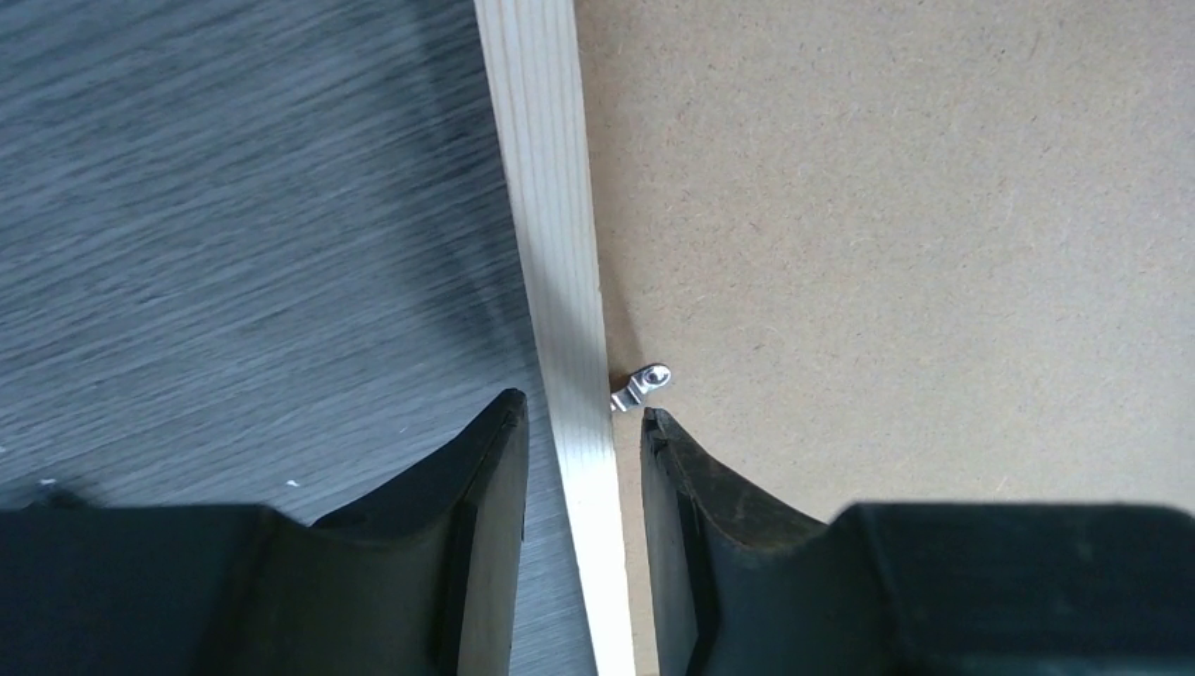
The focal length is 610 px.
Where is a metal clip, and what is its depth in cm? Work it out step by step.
Position in the image: (653, 376)
Edges: (612, 411), (665, 365)
Size in the image = √((665 - 612)² + (411 - 365)²) = 70 px
Real size ≈ 2.0 cm
Depth = focal length × real size / size in the image = 610 × 2.0 / 70 = 17.4 cm
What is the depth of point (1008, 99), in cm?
12.6
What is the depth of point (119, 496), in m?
0.159
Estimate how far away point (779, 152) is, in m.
0.126
